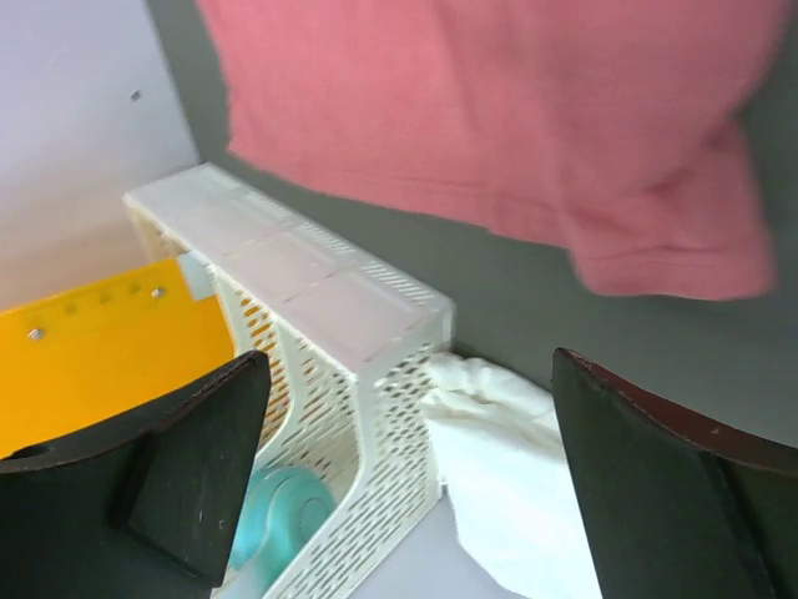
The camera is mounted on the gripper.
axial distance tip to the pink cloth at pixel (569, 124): 3.4 in
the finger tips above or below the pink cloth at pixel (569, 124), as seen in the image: below
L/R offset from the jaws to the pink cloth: right: 2.3 in
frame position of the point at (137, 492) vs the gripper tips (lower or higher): lower
